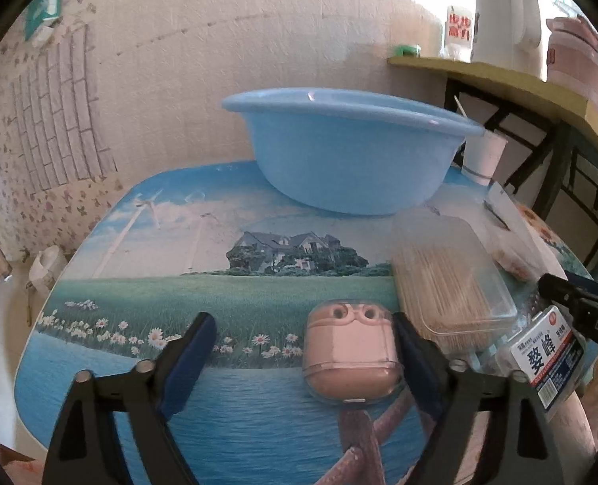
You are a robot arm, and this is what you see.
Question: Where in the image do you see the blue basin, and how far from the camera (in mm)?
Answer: (354, 155), 144mm

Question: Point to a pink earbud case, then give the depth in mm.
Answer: (352, 361), 78mm

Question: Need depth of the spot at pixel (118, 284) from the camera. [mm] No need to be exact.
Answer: 140mm

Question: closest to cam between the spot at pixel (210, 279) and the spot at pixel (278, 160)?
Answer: The spot at pixel (210, 279)

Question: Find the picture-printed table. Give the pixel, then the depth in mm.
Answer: (151, 298), 132mm

